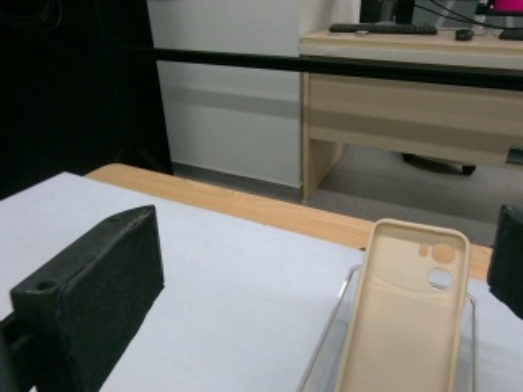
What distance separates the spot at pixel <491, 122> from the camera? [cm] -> 119.2 cm.
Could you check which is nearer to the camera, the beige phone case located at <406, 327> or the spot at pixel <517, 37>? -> The beige phone case located at <406, 327>.
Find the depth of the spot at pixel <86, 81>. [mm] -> 1484 mm.
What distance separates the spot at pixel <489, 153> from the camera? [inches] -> 49.0 in.
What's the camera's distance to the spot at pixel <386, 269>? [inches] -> 11.3 in.
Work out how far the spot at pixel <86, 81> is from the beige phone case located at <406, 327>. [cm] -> 157.0 cm.
